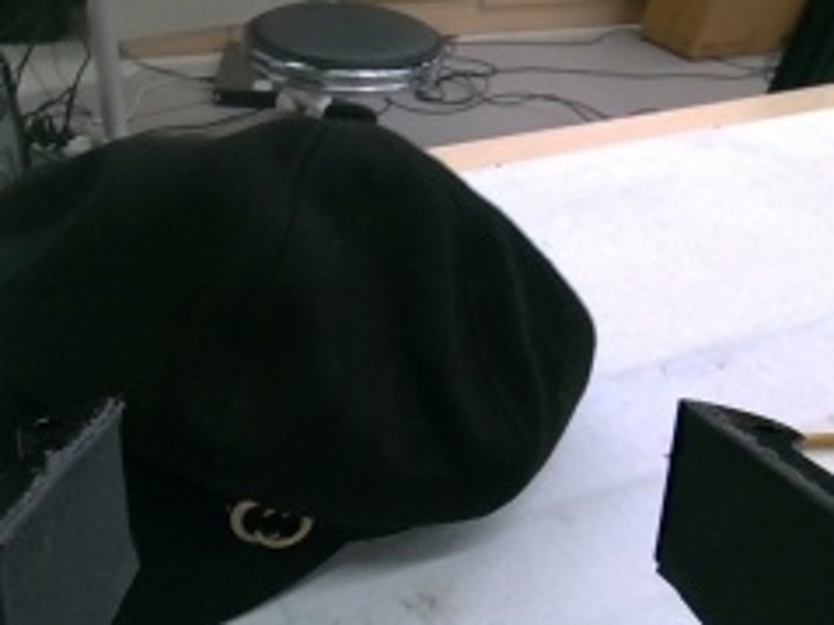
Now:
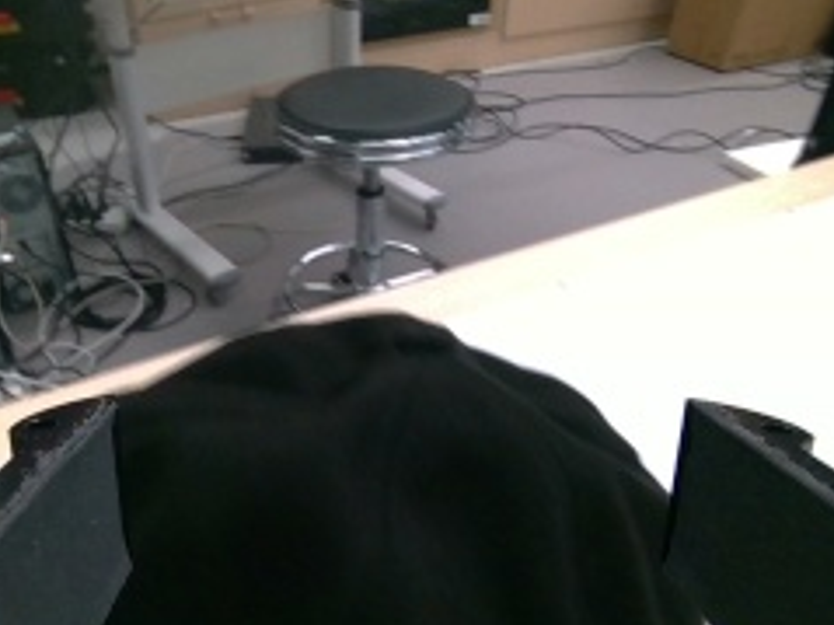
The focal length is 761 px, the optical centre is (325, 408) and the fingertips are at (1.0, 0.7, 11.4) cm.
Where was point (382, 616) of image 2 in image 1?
[281, 284]
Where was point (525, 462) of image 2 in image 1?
[419, 193]
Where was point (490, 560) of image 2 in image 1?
[381, 264]
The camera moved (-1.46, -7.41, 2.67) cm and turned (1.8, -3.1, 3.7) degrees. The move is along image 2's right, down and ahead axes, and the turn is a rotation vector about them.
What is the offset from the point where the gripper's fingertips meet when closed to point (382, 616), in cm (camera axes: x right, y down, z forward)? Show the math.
In image 1: (281, 284)
Lens distortion: small
Without the rotation = (281, 284) rotated by (-1.8, 3.1, -3.7) degrees = (315, 310)
Parallax in y = 310 - 616 = -306 px
Pixels from centre = 310 - 408 = -98 px
Depth = (focal length * move down - pixels from centre * move ahead) / parallax = (761 * (-7.41) - (-98) * 2.67) / (-306) = (-5639.01 - (-261.66)) / (-306) = -5377.35 / (-306) = 17.6 cm
Right of the camera = (x - centre x) * depth / focal length = (382 - 325) * 17.6 / 761 = 1.3 cm
Down from the camera = (y - centre y) * depth / focal length = (616 - 408) * 17.6 / 761 = 4.8 cm
From the fingertips = (right, down, depth) - fingertips = (1.3, 4.8, 17.6) - (1.0, 0.7, 11.4) = (0.3, 4.1, 6.2) cm
Is that point where the fingertips would close? no
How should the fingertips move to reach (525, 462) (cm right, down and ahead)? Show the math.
In image 1: (419, 193)
Lens distortion: small
Without the rotation = (419, 193) rotated by (-1.8, 3.1, -3.7) degrees = (447, 210)
Parallax in y = 210 - 462 = -252 px
Pixels from centre = 210 - 408 = -198 px
Depth = (focal length * move down - pixels from centre * move ahead) / parallax = (761 * (-7.41) - (-198) * 2.67) / (-252) = (-5639.01 - (-528.66)) / (-252) = -5110.35 / (-252) = 20.3 cm
Right of the camera = (x - centre x) * depth / focal length = (525 - 325) * 20.3 / 761 = 5.3 cm
Down from the camera = (y - centre y) * depth / focal length = (462 - 408) * 20.3 / 761 = 1.4 cm
From the fingertips = (right, down, depth) - fingertips = (5.3, 1.4, 20.3) - (1.0, 0.7, 11.4) = (4.3, 0.7, 8.9) cm
Is that point where the fingertips would close? no
